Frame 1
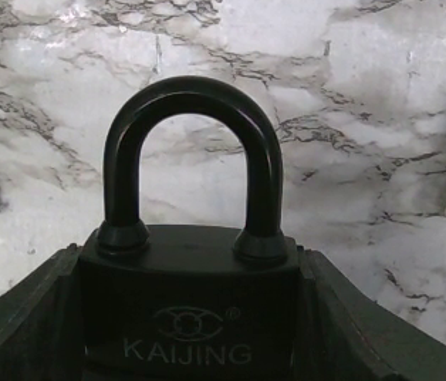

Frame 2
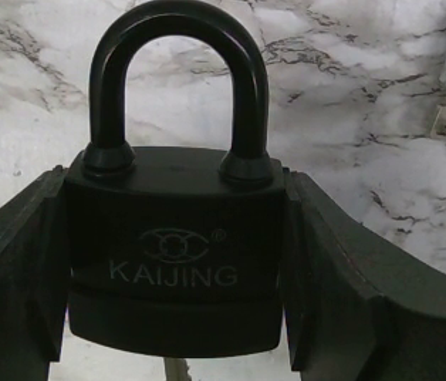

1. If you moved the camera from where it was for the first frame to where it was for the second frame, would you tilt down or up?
Down.
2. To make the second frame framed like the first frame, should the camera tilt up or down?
Up.
